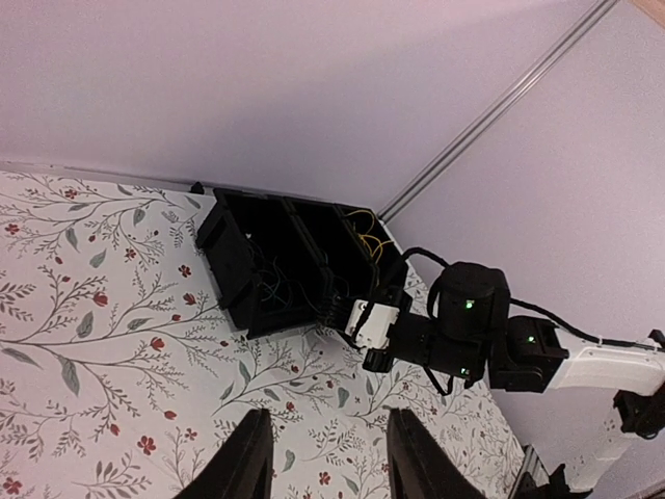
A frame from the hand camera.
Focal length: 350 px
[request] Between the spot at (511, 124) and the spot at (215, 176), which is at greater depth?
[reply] The spot at (511, 124).
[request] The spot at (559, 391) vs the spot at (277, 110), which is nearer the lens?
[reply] The spot at (277, 110).
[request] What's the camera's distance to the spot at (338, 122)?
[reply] 23.1 inches.
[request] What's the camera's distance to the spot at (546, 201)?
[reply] 28.0 inches.
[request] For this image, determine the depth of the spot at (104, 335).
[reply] 11.2 inches.
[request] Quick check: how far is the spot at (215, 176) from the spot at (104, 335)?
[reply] 13.2 inches.
